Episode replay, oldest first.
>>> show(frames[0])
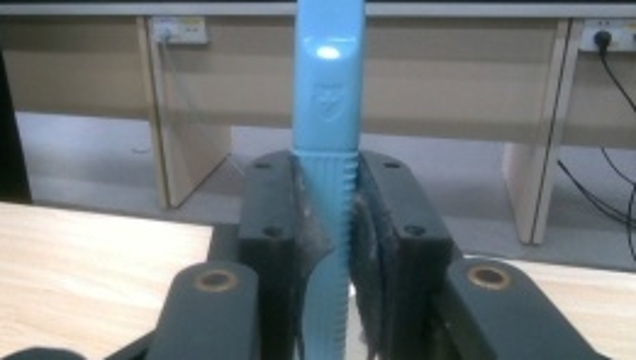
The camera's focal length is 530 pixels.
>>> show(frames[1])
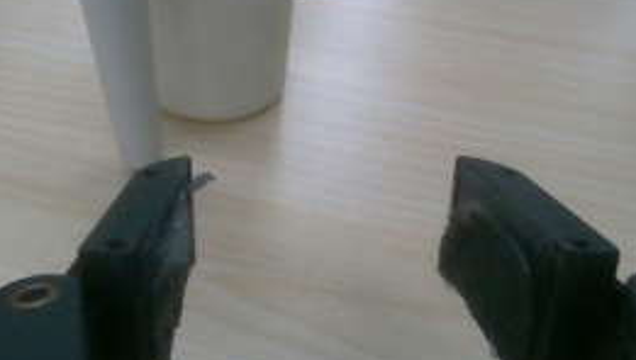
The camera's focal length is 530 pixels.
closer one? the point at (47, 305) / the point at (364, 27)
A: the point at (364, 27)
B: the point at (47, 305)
B: the point at (47, 305)
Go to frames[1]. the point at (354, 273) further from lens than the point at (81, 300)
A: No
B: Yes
B: Yes
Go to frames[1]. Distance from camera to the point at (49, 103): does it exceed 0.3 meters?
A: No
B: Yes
A: No
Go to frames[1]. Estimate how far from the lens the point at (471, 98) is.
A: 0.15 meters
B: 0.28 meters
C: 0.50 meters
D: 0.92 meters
B: 0.28 meters
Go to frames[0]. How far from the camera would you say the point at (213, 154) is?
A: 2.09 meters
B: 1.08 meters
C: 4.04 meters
A: 2.09 meters
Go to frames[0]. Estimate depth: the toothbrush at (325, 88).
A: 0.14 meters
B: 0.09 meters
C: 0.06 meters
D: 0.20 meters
B: 0.09 meters
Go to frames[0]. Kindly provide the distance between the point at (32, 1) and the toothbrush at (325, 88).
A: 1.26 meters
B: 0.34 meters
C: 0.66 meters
A: 1.26 meters
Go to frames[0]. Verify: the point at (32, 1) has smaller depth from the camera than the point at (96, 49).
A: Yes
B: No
A: Yes
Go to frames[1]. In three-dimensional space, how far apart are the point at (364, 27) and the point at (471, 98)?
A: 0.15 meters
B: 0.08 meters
B: 0.08 meters
